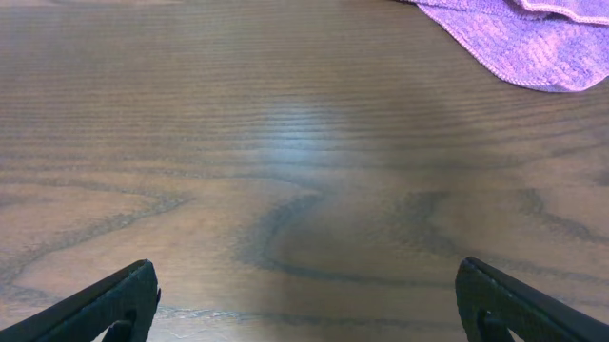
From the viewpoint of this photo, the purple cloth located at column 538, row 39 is 0.232 meters away.
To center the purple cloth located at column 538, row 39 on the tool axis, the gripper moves 0.178 meters right and 0.065 meters up.
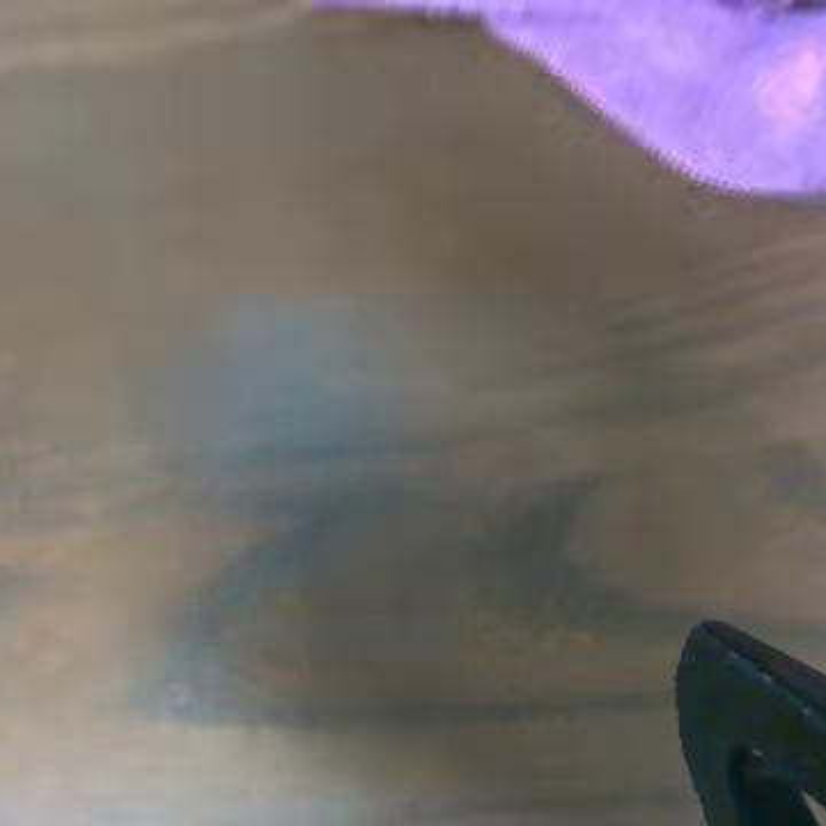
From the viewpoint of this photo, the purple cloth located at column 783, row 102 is 0.231 meters away.
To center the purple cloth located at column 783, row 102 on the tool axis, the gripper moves 0.149 meters right and 0.063 meters up.
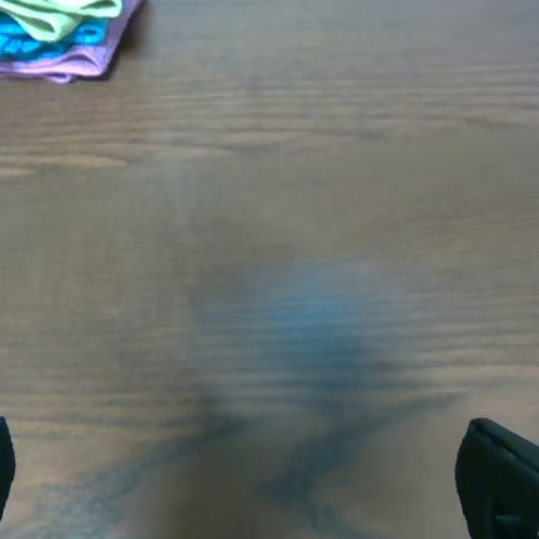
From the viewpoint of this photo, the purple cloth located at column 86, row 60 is 0.364 meters away.
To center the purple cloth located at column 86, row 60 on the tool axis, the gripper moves 0.109 meters left and 0.054 meters up.
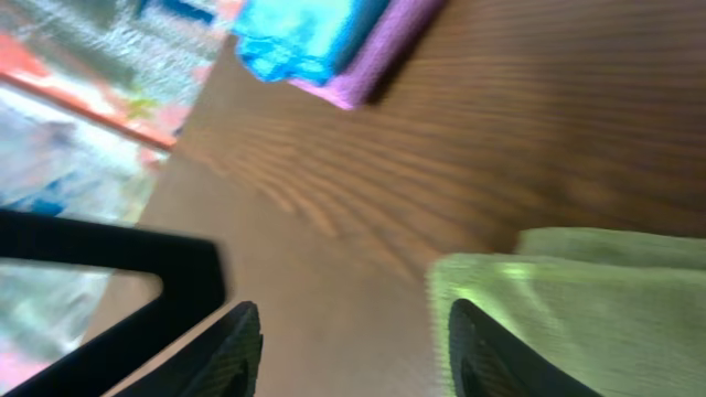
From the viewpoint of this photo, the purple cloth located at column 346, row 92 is 0.254 meters away.
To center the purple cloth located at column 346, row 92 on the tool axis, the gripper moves 0.003 meters left and 0.033 meters up.
